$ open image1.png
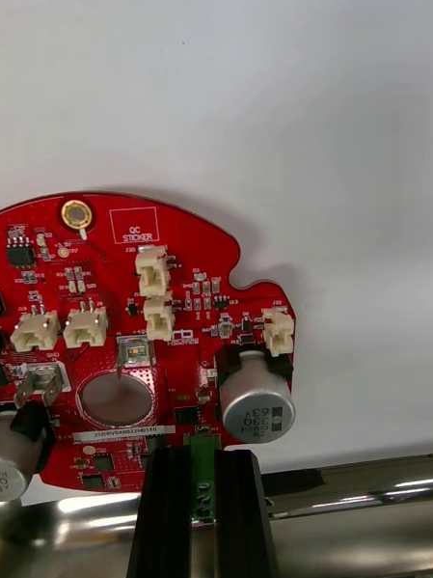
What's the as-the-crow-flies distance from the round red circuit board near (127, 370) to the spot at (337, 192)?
2.7 in
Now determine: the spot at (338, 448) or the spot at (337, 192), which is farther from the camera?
The spot at (338, 448)
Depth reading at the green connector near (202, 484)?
3.8 in
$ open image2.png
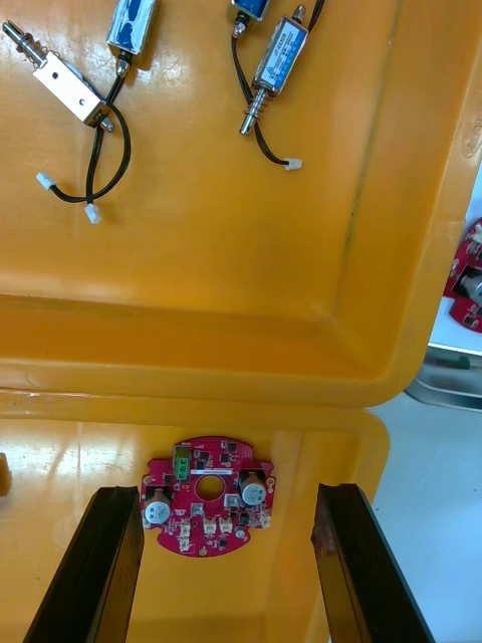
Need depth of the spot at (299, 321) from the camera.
9.5 in
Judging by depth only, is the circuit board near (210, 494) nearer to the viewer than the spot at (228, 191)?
No
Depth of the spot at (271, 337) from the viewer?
8.6 in
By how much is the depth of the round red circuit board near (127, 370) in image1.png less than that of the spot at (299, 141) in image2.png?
4.3 in
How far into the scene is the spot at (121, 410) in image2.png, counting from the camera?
7.0 in
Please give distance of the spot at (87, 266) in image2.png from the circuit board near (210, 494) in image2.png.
6.8 in
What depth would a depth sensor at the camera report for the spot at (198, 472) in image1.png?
3.8 in
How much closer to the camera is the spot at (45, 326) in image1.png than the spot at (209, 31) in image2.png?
4.0 in
